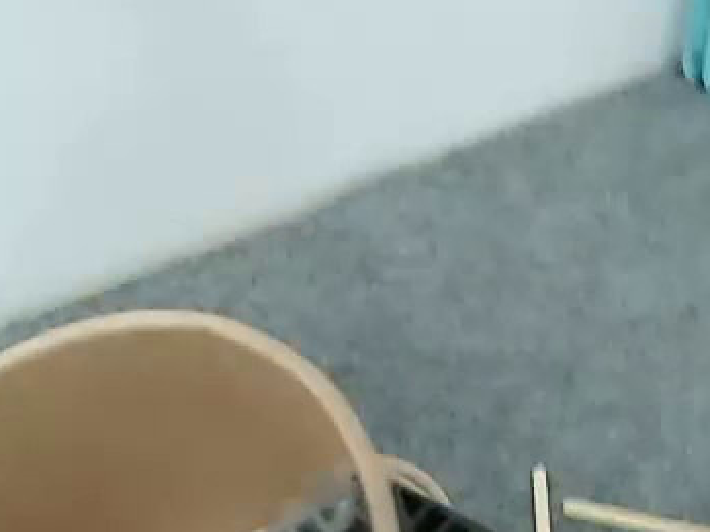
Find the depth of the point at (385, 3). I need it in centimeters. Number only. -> 41.0
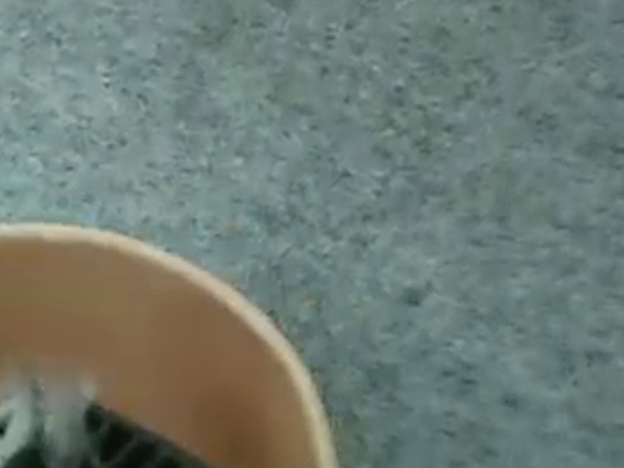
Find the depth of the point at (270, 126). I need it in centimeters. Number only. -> 28.1
